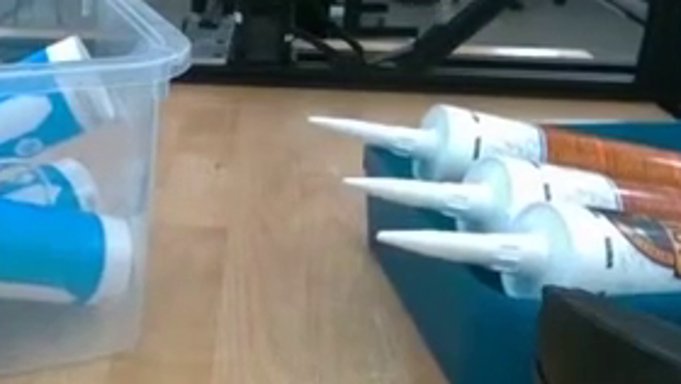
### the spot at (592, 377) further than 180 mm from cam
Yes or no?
No

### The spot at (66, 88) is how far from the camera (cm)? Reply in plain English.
From where the picture was taken, the spot at (66, 88) is about 28.6 cm away.

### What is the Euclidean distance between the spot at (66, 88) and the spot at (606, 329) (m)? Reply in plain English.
Going straight from the spot at (66, 88) to the spot at (606, 329) covers 0.238 m.

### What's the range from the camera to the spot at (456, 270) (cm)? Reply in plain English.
The range from the camera to the spot at (456, 270) is 34.6 cm.

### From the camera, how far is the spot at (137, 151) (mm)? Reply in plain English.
The spot at (137, 151) lies at roughly 319 mm from the camera.

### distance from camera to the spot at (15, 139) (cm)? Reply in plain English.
Seen from the camera, the spot at (15, 139) lies at a depth of 29.3 cm.

